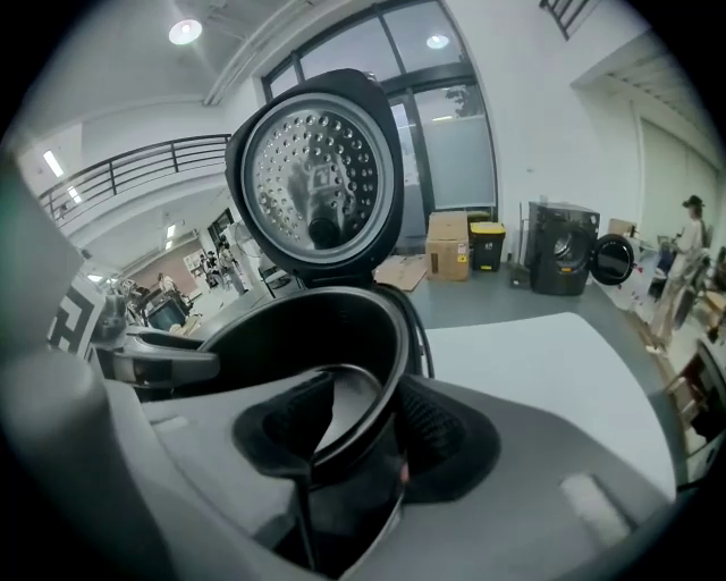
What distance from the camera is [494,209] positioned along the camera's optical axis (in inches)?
76.01

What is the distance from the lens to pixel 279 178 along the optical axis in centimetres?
20.0

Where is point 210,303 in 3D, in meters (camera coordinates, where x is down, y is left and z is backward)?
(0.323, 4.290, -3.799)

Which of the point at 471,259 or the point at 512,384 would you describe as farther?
the point at 471,259

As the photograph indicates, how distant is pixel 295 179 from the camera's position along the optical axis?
204mm

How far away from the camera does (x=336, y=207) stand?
8.53 inches

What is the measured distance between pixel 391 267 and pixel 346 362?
96.60 inches

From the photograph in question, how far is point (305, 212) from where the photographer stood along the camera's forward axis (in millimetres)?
230

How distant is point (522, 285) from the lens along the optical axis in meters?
1.46

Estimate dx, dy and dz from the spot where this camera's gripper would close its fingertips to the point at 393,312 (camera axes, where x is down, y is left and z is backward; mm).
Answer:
(-37, -29, -26)

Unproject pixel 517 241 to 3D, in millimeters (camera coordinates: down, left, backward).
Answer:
(-664, -1995, -1752)

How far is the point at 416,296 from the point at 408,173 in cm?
181.1

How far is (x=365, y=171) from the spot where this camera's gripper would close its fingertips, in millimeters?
209

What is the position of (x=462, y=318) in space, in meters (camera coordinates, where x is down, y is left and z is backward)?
(0.234, -0.860, -1.391)

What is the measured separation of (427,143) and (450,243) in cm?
150.5

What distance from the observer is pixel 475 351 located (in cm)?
30.9

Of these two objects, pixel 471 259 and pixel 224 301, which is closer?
pixel 471 259

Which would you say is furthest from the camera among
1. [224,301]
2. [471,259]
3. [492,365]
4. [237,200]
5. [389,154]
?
[224,301]

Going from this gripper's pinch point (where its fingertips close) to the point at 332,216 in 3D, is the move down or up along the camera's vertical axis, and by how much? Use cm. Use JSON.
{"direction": "up", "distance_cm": 15.8}

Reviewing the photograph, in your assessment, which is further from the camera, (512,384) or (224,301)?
(224,301)

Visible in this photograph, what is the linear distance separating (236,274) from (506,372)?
5562 mm

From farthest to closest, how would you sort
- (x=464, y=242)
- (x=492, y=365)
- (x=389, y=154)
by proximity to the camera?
(x=464, y=242)
(x=492, y=365)
(x=389, y=154)

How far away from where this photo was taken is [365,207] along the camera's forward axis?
20.6 cm

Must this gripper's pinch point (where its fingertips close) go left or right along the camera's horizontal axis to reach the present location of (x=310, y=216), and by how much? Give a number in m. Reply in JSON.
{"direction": "left", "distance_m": 0.073}

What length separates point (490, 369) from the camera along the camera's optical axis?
266 mm

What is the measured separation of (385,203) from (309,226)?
11.8 centimetres

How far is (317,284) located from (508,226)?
254.3 centimetres
